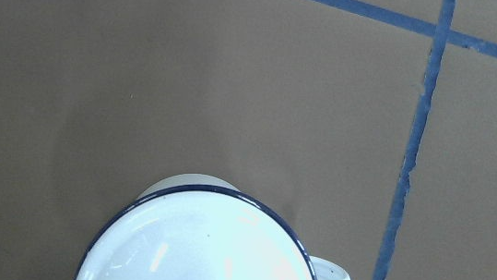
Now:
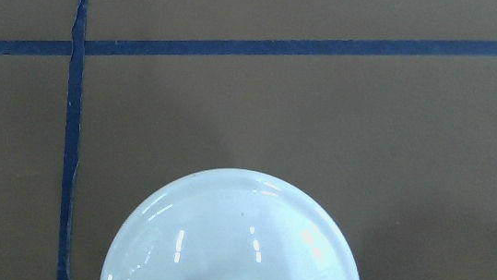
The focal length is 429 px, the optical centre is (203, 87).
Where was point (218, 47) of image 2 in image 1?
out of view
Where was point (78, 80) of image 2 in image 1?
out of view
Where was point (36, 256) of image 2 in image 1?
out of view
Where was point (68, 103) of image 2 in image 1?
out of view
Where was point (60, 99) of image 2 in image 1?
out of view
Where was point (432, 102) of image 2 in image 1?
[195, 6]
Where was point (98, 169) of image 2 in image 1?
out of view
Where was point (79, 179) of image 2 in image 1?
out of view
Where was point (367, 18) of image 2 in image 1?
out of view
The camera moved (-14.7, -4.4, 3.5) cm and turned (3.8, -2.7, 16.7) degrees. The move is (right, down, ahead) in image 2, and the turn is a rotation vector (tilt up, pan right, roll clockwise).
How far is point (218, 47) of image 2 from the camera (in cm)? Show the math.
Match in image 1: out of view, so can't triangulate
Estimated depth ≈ 27.8 cm
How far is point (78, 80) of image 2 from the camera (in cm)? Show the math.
Match in image 1: out of view, so can't triangulate
Estimated depth ≈ 27.8 cm
